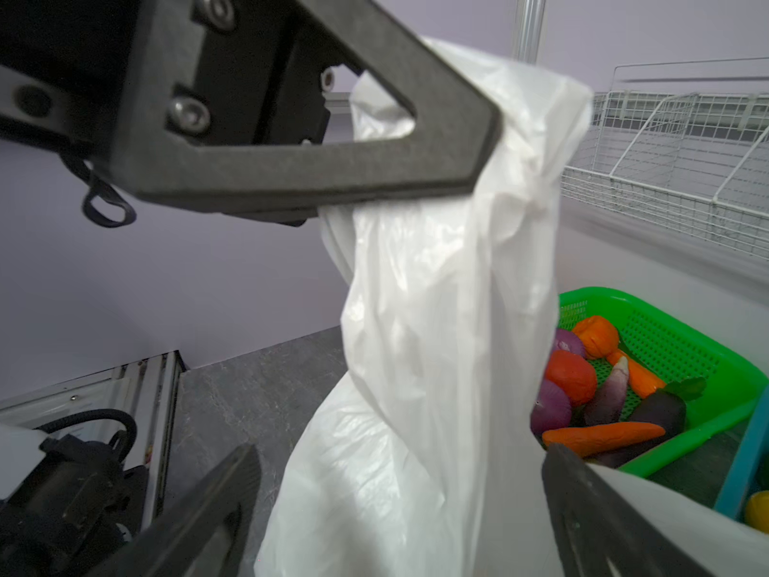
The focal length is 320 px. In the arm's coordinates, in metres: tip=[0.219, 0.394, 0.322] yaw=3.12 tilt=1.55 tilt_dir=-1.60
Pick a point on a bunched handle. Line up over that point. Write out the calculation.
Bunched handle: at (532, 165)
Where the gripper would land: (396, 462)
Gap right in the image ≈ 0.026 m
Gap up in the image ≈ 0.003 m
Image right, in the arm's axes = (cos(yaw), sin(yaw)) = (cos(3.12), sin(3.12)) = (-1.000, 0.022)
Image up, in the arm's axes = (-sin(yaw), cos(yaw)) = (-0.022, -1.000)
Move = gap right × image right + gap up × image up = 0.026 × (-1.000, 0.022) + 0.003 × (-0.022, -1.000) = (-0.026, -0.002) m
Goal = tip + move = (0.219, 0.394) + (-0.026, -0.002) = (0.193, 0.392) m
Distance to move = √((-0.026)² + (-0.002)²) = 0.026 m
Lined up before moving (within 0.02 m)? 0.026 ≥ 0.02, so no
